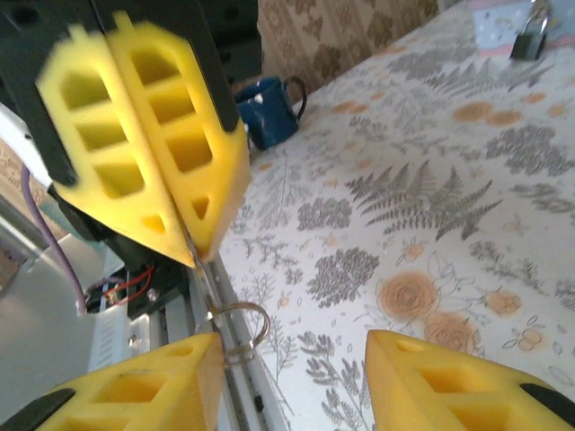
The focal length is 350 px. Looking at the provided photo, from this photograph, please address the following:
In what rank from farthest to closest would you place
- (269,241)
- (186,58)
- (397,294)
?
1. (269,241)
2. (397,294)
3. (186,58)

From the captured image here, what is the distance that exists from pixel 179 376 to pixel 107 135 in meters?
0.06

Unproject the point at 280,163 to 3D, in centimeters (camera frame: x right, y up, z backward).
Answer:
(-1.3, 7.3, -50.1)

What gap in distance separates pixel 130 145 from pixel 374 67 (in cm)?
63.7

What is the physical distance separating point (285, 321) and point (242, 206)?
0.21m

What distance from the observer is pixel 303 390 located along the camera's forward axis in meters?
0.23

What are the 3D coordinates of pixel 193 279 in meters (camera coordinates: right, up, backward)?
(-0.105, -0.070, -0.380)

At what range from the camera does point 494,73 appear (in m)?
0.43

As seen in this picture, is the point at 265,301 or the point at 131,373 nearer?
the point at 131,373

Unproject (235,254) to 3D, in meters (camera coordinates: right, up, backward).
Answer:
(-0.059, -0.042, -0.379)

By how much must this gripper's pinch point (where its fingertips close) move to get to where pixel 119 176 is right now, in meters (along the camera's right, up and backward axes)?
(-0.047, 0.046, 0.000)

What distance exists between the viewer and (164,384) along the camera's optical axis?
0.226 feet

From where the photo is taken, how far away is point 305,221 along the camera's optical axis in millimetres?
370

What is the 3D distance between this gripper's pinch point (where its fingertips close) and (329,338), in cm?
16.5

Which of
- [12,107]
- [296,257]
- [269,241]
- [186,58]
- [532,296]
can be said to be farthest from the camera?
[269,241]

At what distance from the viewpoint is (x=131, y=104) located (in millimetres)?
89

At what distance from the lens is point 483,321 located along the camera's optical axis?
0.21 meters

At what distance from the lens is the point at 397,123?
0.44 m

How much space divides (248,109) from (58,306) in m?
0.38

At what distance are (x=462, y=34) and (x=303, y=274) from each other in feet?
1.70

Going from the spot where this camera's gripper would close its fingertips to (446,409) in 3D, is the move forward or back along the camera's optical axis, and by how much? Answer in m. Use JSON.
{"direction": "back", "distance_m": 0.036}

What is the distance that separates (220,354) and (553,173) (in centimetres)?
29.6

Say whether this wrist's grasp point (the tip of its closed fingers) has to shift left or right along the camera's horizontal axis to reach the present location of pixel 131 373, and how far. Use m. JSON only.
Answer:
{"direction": "left", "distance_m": 0.033}

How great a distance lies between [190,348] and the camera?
80 millimetres

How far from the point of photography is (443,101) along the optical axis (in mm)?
433

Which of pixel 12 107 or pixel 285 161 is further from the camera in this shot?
pixel 285 161
